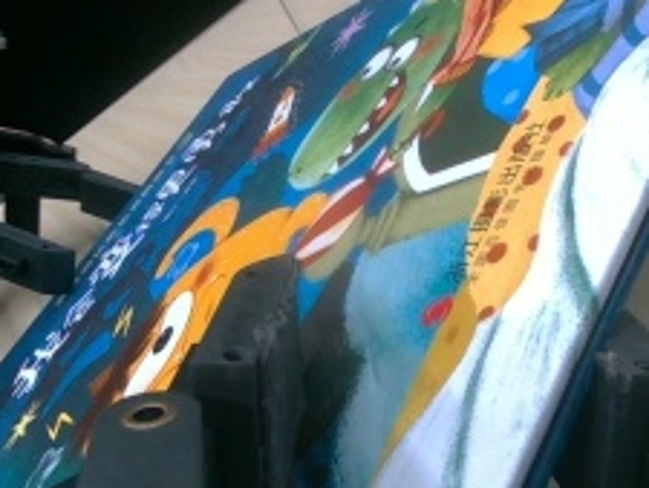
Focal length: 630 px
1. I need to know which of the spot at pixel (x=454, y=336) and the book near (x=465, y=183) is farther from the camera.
The book near (x=465, y=183).
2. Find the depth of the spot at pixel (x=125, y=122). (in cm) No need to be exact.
Approx. 55 centimetres.
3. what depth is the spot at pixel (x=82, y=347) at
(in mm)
Approx. 224 millimetres.
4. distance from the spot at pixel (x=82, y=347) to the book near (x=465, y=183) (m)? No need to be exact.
Approx. 0.17 metres.
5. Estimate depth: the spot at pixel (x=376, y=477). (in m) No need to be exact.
Approx. 0.08 metres.
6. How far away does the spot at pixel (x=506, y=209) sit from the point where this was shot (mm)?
Approx. 95 millimetres.
